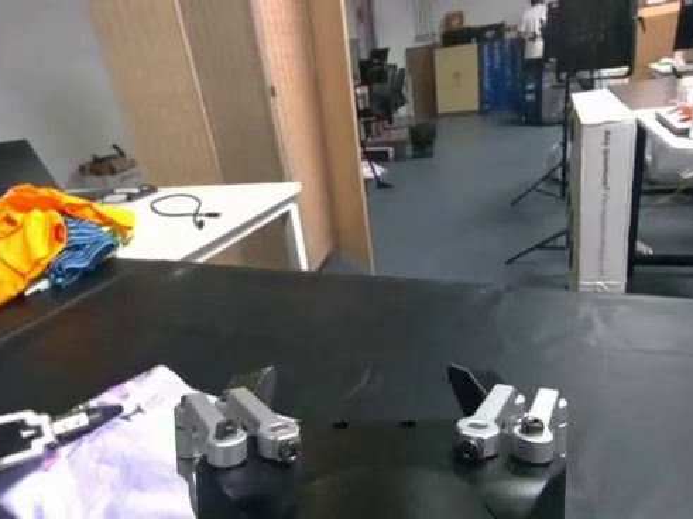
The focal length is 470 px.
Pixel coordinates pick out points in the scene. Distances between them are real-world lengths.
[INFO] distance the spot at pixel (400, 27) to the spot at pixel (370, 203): 4.19 m
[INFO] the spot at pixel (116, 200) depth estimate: 1.54 m
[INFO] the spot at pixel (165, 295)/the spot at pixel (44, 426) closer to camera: the spot at pixel (44, 426)
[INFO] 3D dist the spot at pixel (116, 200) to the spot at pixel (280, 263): 1.02 m
